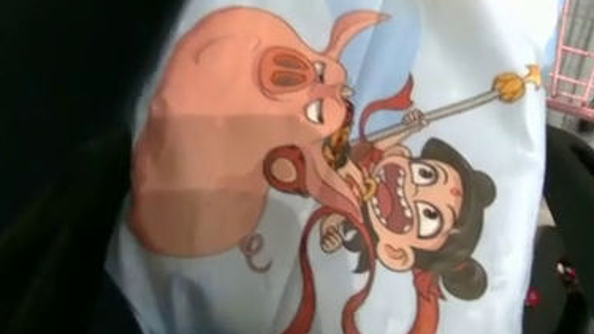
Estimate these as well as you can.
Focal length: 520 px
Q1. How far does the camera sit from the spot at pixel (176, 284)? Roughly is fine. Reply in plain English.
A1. The spot at pixel (176, 284) sits 4 inches from the camera.

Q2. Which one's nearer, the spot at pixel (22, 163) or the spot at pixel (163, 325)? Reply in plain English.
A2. When the spot at pixel (22, 163) and the spot at pixel (163, 325) are compared by distance to the camera, the closer is the spot at pixel (163, 325).

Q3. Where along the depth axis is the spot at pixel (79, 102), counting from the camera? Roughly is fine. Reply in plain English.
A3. The depth of the spot at pixel (79, 102) is 9 inches.

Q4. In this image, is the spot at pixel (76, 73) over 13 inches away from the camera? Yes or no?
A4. No

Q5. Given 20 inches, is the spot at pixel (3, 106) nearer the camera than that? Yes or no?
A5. Yes

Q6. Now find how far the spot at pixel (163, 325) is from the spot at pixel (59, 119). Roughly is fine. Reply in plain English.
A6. A straight line from the spot at pixel (59, 119) to the spot at pixel (163, 325) would be 6 inches long.

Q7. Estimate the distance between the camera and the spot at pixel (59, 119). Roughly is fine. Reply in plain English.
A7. From the viewpoint of this photo, the spot at pixel (59, 119) is 9 inches away.

